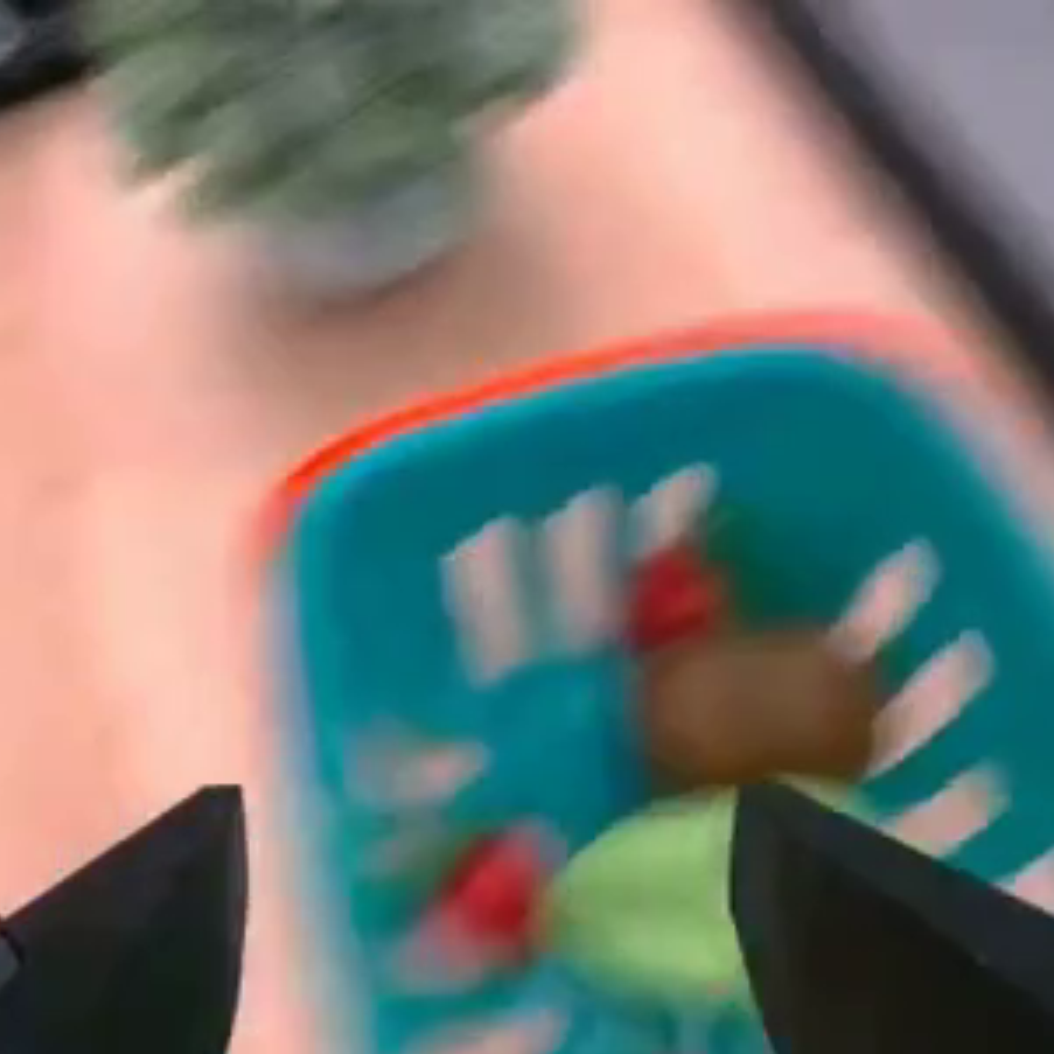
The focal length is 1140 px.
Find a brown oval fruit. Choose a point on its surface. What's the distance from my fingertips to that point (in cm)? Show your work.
Where the fingertips would meet: at (484, 830), depth ≈ 10.9 cm
Brown oval fruit: at (758, 705), depth ≈ 26.2 cm
Ahead = object depth - fingertip depth = 26.2 - 10.9 = 15.3 cm
Right of the fingertips ≈ 7.8 cm
Down from the fingertips ≈ -0.3 cm
Total distance = √(ahead² + right² + down²) = √(15.3² + 7.8² + (-0.3)²) = 17.2 cm
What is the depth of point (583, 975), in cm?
28.0
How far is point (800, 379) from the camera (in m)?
0.262
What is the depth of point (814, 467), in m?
0.280
